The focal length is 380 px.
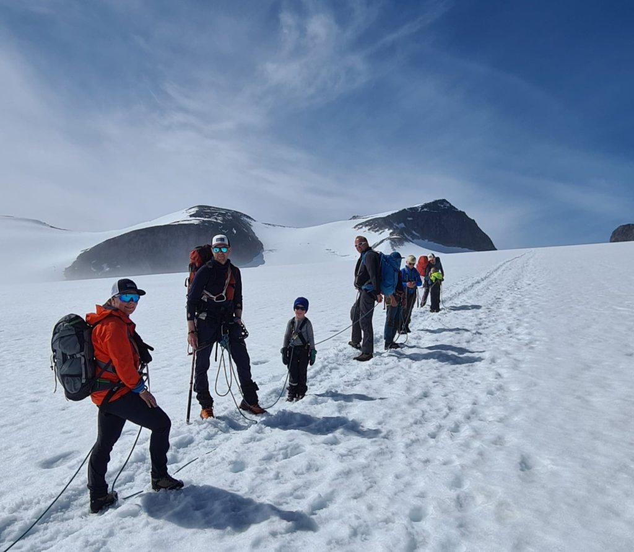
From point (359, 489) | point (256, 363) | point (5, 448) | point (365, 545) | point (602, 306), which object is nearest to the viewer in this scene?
point (365, 545)

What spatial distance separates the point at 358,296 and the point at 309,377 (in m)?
2.08

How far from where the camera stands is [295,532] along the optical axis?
301cm

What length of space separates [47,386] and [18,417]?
175 cm

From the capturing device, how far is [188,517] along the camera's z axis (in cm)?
324

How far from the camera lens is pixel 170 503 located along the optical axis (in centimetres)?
344

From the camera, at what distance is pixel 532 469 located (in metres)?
3.69

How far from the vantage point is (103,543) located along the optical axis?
298 cm

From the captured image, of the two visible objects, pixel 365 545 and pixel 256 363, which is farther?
pixel 256 363

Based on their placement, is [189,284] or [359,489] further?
[189,284]

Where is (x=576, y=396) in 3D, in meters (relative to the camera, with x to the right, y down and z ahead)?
(3.74, 1.74, 5.41)

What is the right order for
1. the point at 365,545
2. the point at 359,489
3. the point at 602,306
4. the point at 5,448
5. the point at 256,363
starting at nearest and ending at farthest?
1. the point at 365,545
2. the point at 359,489
3. the point at 5,448
4. the point at 256,363
5. the point at 602,306

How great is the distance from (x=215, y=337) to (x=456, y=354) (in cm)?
528

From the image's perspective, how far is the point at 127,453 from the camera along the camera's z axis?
14.8ft

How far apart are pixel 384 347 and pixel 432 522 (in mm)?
5884

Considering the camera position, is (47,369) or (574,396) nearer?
(574,396)

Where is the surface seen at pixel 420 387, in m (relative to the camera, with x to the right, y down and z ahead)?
(1.68, 1.81, 6.12)

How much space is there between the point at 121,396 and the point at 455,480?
320 centimetres

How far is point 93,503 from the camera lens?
11.1 ft

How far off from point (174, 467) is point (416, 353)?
5.62 metres

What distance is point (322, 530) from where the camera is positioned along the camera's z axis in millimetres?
2996

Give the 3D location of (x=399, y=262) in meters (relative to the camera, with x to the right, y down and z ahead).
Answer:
(1.67, -0.28, 7.66)

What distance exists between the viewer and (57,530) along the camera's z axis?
10.5ft
